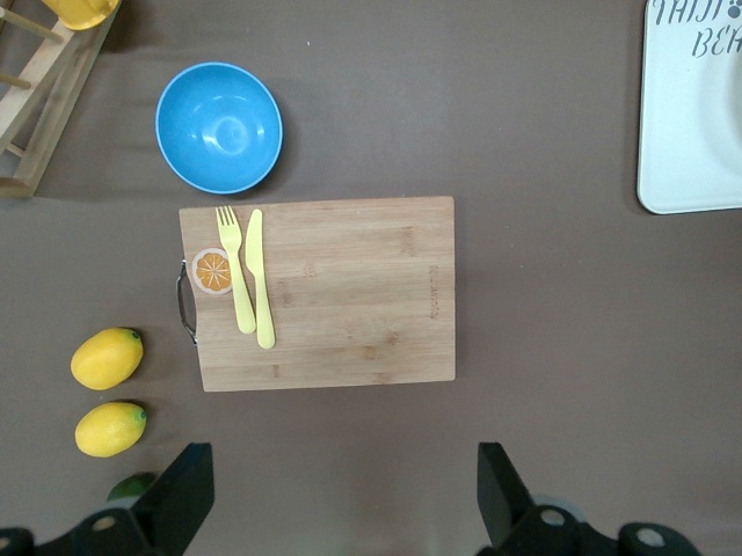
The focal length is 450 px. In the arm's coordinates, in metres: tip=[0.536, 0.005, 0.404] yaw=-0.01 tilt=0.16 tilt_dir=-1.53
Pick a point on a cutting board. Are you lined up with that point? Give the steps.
Cutting board: pixel (359, 271)
Going straight down, the gripper lands at: (363, 254)
Gap right in the image ≈ -0.005 m
Gap up in the image ≈ -0.020 m
Image right, in the arm's axes = (cos(yaw), sin(yaw)) = (cos(-0.01), sin(-0.01)) = (1.000, -0.010)
Image up, in the arm's axes = (-sin(yaw), cos(yaw)) = (0.010, 1.000)
Move = gap right · image right + gap up · image up = -0.005 · (1.000, -0.010) + (-0.020) · (0.010, 1.000) = (-0.005, -0.020) m
Goal = tip + move = (0.536, 0.005) + (-0.005, -0.020) = (0.531, -0.015) m
Distance to move = √((-0.005)² + (-0.020)²) = 0.021 m
Lined up (within 0.02 m)? 0.021 ≥ 0.02, so no
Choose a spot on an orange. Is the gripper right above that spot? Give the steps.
Orange: pixel (210, 269)
Going straight down, the gripper lands at: (363, 254)
Gap right in the image ≈ -0.186 m
Gap up in the image ≈ -0.012 m
Image right, in the arm's axes = (cos(yaw), sin(yaw)) = (cos(-0.01), sin(-0.01)) = (1.000, -0.010)
Image up, in the arm's axes = (-sin(yaw), cos(yaw)) = (0.010, 1.000)
Move = gap right · image right + gap up · image up = -0.186 · (1.000, -0.010) + (-0.012) · (0.010, 1.000) = (-0.186, -0.010) m
Goal = tip + move = (0.536, 0.005) + (-0.186, -0.010) = (0.350, -0.005) m
Distance to move = √((-0.186)² + (-0.010)²) = 0.186 m
Lined up (within 0.02 m)? 0.186 ≥ 0.02, so no
